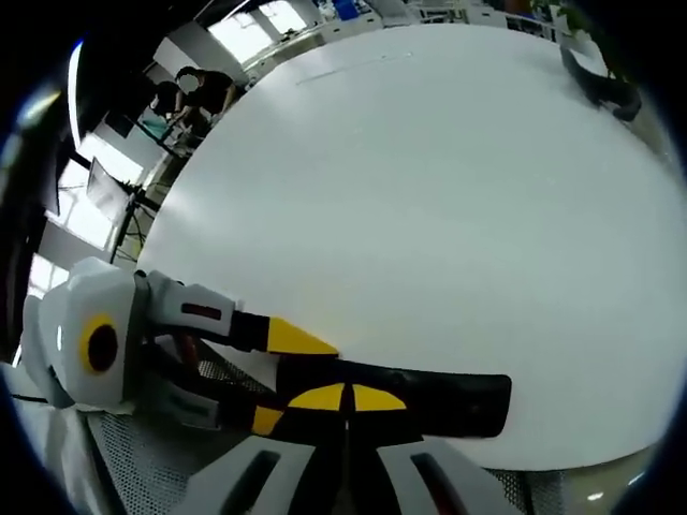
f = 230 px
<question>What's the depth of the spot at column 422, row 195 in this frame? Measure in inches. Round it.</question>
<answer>Approximately 7 in.</answer>
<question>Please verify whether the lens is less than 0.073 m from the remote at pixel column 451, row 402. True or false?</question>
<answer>False.</answer>
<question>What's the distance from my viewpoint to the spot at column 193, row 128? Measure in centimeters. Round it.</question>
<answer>Approximately 139 cm.</answer>
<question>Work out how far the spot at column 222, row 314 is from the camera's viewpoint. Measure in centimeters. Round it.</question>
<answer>Approximately 12 cm.</answer>
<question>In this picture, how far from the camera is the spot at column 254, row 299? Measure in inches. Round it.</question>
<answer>Approximately 8 in.</answer>
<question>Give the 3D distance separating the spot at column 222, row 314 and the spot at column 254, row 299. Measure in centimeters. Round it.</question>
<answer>Approximately 9 cm.</answer>
